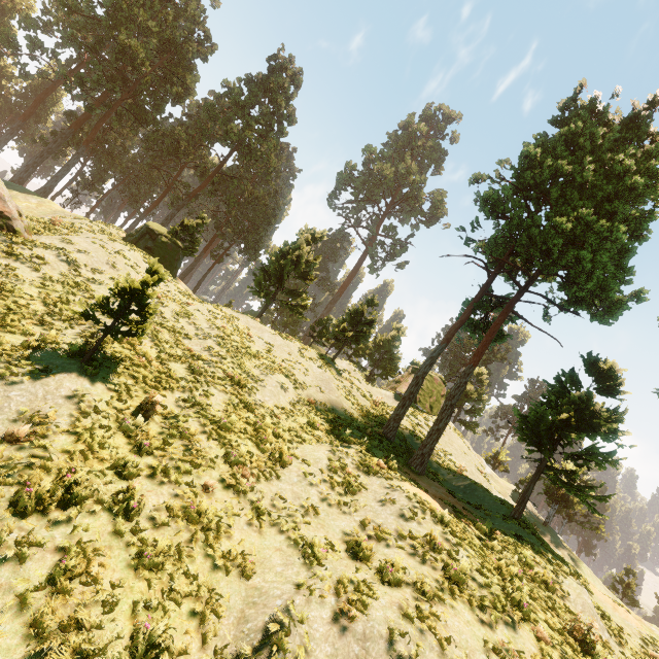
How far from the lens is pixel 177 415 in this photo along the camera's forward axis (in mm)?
10320

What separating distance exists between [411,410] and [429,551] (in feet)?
63.3

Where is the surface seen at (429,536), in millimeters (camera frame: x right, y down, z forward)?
(2726, 5633, 8945)

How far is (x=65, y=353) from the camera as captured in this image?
10195mm

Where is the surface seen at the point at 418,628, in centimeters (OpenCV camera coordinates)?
(167, 561, 618)

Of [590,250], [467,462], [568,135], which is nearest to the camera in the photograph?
[590,250]

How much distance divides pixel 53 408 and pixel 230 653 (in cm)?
673

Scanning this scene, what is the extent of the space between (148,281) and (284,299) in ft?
162

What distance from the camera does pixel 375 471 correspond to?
11648 millimetres

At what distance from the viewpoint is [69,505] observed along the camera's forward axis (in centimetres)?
620

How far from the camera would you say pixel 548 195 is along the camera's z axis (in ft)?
58.1

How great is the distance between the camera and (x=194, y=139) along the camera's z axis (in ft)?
155

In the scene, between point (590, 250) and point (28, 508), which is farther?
point (590, 250)

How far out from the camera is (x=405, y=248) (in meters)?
57.2

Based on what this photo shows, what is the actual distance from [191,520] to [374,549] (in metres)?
4.46

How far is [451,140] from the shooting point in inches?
2566

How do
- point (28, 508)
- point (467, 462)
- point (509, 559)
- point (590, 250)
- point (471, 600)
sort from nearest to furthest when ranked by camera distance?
1. point (28, 508)
2. point (471, 600)
3. point (509, 559)
4. point (590, 250)
5. point (467, 462)

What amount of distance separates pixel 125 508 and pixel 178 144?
5044 centimetres

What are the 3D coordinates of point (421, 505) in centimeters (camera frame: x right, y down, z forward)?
(281, 534, 1003)

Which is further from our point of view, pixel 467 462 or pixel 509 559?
pixel 467 462

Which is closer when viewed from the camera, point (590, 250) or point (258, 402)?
point (258, 402)

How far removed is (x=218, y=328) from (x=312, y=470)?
10592 mm

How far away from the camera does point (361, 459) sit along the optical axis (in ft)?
40.5
